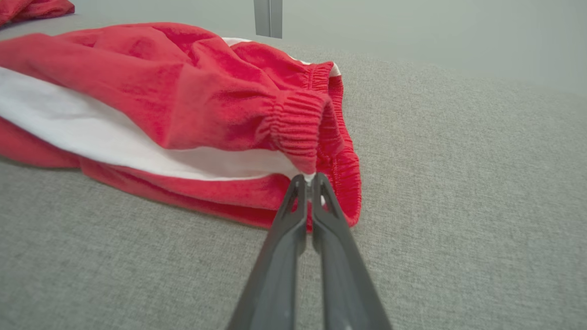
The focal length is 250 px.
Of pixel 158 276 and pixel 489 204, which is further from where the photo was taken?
pixel 489 204

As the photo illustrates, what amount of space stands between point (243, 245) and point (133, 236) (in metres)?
0.060

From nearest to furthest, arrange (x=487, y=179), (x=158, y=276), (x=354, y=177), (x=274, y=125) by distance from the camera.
(x=274, y=125), (x=158, y=276), (x=354, y=177), (x=487, y=179)

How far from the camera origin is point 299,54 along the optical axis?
0.300 metres

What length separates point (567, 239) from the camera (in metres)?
0.147

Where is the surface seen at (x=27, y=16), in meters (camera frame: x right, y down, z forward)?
(-0.406, -0.226, 0.358)

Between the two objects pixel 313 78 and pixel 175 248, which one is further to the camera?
pixel 313 78

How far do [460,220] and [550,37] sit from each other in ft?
2.086

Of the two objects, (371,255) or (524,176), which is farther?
(524,176)

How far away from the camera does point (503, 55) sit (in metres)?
0.536

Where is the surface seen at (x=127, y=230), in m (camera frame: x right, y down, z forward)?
(-0.091, 0.036, 0.138)

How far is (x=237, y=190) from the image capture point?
0.417 feet

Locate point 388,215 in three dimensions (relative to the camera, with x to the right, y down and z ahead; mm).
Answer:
(58, 31, 151)

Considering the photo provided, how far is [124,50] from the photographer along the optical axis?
0.170 metres

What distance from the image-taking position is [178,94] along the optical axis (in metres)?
0.118

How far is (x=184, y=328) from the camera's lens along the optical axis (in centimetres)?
11.2

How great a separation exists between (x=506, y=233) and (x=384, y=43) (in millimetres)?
562

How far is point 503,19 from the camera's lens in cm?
49.1

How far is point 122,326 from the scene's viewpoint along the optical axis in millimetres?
111

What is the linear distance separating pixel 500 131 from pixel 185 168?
10.24 inches

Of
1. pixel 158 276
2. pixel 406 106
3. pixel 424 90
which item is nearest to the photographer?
pixel 158 276

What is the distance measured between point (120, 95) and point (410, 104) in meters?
0.228

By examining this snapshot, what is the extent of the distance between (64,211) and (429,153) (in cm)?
24.4
